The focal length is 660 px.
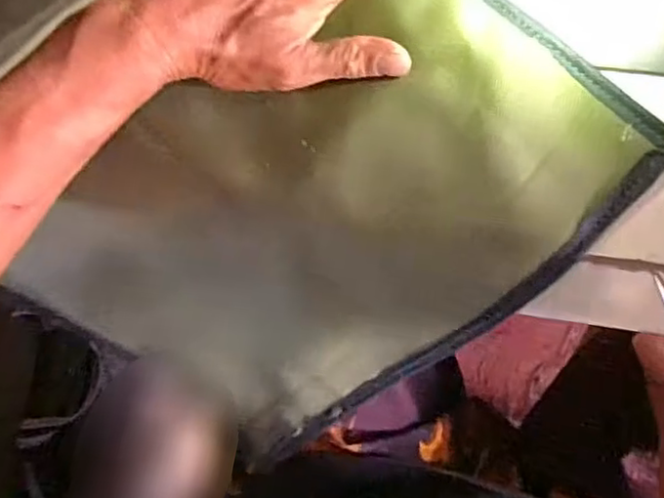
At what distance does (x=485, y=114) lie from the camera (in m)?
0.311

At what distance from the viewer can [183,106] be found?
1.092ft

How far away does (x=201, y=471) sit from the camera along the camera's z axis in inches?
33.66

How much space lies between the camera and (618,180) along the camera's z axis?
0.997ft

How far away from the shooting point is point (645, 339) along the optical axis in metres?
0.258

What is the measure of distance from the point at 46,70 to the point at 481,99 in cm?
19.8

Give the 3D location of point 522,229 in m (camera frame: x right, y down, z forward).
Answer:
(0.094, -0.011, 0.316)

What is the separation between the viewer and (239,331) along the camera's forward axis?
0.415 m

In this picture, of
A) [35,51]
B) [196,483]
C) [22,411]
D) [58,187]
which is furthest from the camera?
[196,483]

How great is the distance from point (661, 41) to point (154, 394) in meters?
0.656

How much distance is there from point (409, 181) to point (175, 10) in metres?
0.135

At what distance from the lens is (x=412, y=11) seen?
0.314m

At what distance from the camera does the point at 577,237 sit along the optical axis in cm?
30.9

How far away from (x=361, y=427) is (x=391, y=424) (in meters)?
0.021

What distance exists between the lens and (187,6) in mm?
295

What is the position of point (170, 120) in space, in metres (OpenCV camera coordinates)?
(-0.081, -0.067, 0.336)

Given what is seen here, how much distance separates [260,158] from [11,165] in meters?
0.111

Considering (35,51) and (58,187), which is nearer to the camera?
(35,51)

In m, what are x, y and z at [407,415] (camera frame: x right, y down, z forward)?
(0.057, 0.118, 0.491)

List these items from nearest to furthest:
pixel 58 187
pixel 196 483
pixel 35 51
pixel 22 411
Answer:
pixel 35 51 < pixel 58 187 < pixel 22 411 < pixel 196 483

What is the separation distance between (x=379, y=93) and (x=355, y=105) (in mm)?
13

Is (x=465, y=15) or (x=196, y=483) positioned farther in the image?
(x=196, y=483)
